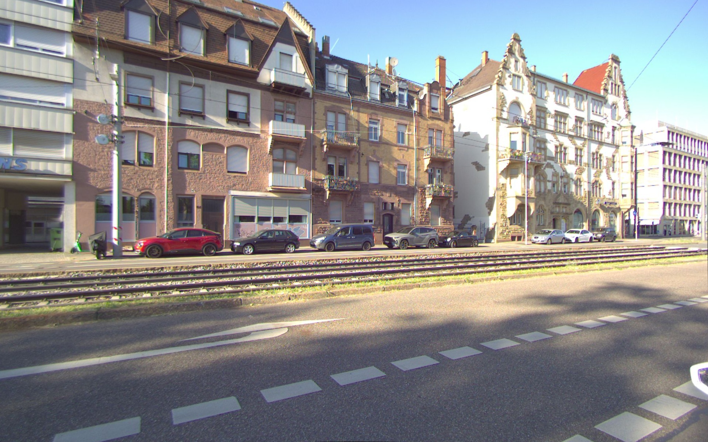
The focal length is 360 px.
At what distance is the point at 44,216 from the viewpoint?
34153 mm

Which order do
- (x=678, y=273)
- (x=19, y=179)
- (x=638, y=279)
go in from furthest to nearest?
(x=19, y=179), (x=678, y=273), (x=638, y=279)

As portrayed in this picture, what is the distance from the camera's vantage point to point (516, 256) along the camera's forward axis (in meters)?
18.6

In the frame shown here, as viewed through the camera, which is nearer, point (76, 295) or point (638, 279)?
point (76, 295)

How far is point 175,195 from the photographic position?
23.4 metres

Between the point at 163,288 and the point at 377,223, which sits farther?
the point at 377,223

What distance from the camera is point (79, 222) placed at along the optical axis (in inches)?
818

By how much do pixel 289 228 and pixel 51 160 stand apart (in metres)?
14.3

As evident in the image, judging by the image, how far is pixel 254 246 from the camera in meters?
21.2

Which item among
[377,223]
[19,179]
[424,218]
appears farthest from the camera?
[424,218]

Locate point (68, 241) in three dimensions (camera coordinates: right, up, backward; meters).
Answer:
(-16.31, -0.99, -20.56)

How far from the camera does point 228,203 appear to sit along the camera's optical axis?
24.8 meters

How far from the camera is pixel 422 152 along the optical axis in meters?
33.2

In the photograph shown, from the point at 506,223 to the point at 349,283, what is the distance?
35.0 metres

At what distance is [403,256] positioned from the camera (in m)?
17.9

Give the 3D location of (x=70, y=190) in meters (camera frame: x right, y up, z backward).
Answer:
(-16.25, 1.83, -20.61)

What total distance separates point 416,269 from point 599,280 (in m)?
5.52

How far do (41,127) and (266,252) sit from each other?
46.5 ft

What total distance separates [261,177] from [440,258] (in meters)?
14.4

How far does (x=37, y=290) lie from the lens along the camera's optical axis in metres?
8.56

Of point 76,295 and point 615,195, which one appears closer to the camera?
point 76,295

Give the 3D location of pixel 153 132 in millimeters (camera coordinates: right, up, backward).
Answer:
(-12659, 5450, -22629)

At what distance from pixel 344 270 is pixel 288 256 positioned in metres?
6.30
